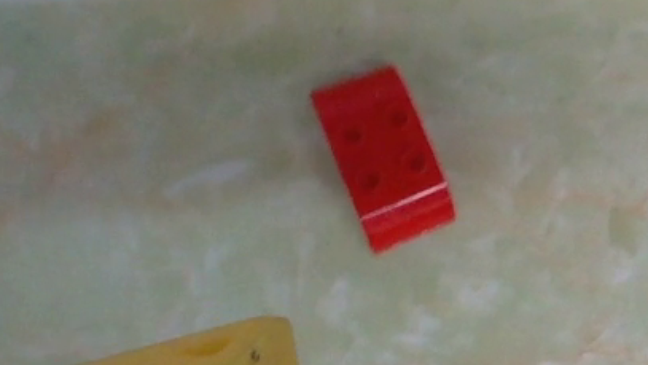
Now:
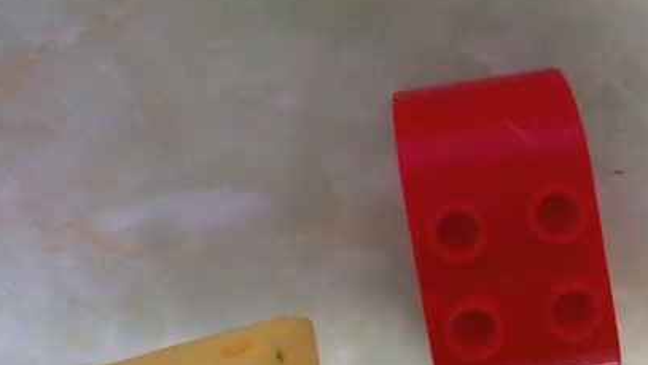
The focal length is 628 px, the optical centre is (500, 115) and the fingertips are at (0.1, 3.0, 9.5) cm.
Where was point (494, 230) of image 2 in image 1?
[370, 132]
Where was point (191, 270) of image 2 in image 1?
[217, 209]
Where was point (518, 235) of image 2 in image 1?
[382, 132]
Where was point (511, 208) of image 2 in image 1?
[376, 121]
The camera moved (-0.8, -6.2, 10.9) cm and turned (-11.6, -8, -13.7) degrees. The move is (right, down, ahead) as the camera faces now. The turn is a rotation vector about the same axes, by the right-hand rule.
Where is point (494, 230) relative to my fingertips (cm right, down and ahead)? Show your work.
Same point in image 1: (370, 132)
Lens distortion: small
Without the rotation = (370, 132) rotated by (11.6, 8, 13.7) degrees = (472, -16)
Parallax in y = -16 − 230 = -246 px
Pixels from centre = -16 − 115 = -131 px
Depth = (focal length × move down − pixels from centre × move ahead) ÷ parallax = (628 × (-6.2) − (-131) × 10.9) ÷ (-246) = (-3893.6 − (-1427.9)) ÷ (-246) = -2465.7 ÷ (-246) = 10.0 cm
Right of the camera = (x − centre x) × depth ÷ focal length = (494 − 500) × 10.0 ÷ 628 = -0.1 cm
Down from the camera = (y − centre y) × depth ÷ focal length = (230 − 115) × 10.0 ÷ 628 = 1.8 cm
From the fingertips = (right, down, depth) − fingertips = (-0.1, 1.8, 10.0) − (0.1, 3.0, 9.5) = (-0.2, -1.2, 0.5) cm
Would closing now pinch that exact spot? maybe
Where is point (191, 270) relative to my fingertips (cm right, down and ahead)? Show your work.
Same point in image 1: (217, 209)
Lens distortion: small
Without the rotation = (217, 209) rotated by (11.6, 8, 13.7) degrees = (318, 25)
Parallax in y = 25 − 270 = -245 px
Pixels from centre = 25 − 115 = -90 px
Depth = (focal length × move down − pixels from centre × move ahead) ÷ parallax = (628 × (-6.2) − (-90) × 10.9) ÷ (-245) = (-3893.6 − (-981)) ÷ (-245) = -2912.6 ÷ (-245) = 11.9 cm
Right of the camera = (x − centre x) × depth ÷ focal length = (191 − 500) × 11.9 ÷ 628 = -5.9 cm
Down from the camera = (y − centre y) × depth ÷ focal length = (270 − 115) × 11.9 ÷ 628 = 2.9 cm
From the fingertips = (right, down, depth) − fingertips = (-5.9, 2.9, 11.9) − (0.1, 3.0, 9.5) = (-6.0, -0.1, 2.4) cm
Would closing now pinch that exact spot? no
